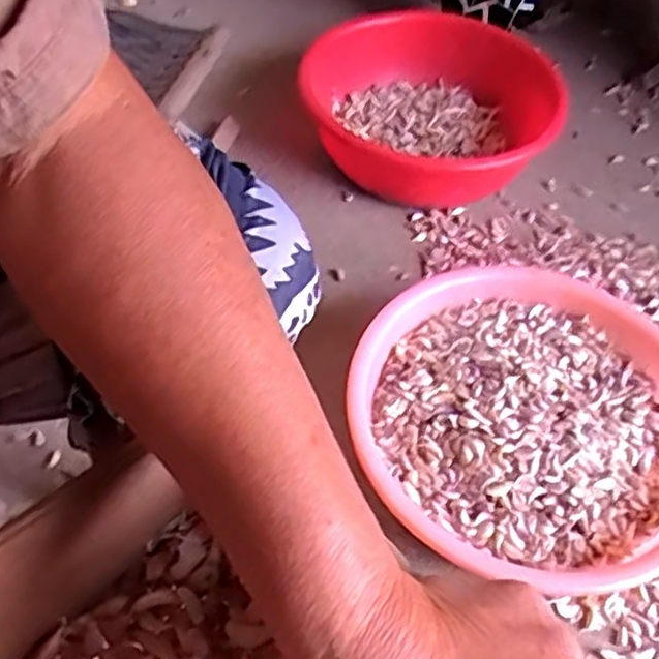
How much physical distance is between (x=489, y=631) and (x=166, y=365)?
150mm

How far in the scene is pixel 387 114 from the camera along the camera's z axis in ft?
3.771

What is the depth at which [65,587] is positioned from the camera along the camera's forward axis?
365 mm

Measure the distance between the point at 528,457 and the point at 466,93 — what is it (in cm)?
68.2

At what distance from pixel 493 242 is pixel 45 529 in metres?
0.814

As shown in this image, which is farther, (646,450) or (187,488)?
(646,450)

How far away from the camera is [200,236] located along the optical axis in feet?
0.912

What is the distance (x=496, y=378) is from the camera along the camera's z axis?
2.458ft

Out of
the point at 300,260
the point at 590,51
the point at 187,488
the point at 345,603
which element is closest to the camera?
the point at 345,603

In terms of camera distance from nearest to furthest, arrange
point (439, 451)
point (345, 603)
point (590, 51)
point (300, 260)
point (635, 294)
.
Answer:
point (345, 603) → point (300, 260) → point (439, 451) → point (635, 294) → point (590, 51)

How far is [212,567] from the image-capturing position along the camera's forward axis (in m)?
0.388

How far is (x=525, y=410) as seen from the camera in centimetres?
73.2

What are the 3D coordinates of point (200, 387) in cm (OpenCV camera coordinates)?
(-4.6, 2.1, 26.4)

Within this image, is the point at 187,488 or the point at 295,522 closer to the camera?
the point at 295,522

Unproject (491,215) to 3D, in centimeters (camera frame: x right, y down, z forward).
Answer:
(23.3, -16.3, 105.7)

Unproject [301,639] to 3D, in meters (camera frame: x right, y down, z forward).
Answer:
(-0.009, 0.103, 0.248)

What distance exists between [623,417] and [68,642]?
565 mm

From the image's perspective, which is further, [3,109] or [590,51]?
[590,51]

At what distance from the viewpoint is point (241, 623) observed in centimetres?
38.0

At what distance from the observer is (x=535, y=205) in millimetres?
1105

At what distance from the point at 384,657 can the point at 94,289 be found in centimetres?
16.2

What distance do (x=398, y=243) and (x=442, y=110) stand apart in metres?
0.273

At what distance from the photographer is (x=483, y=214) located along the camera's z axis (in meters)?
1.064
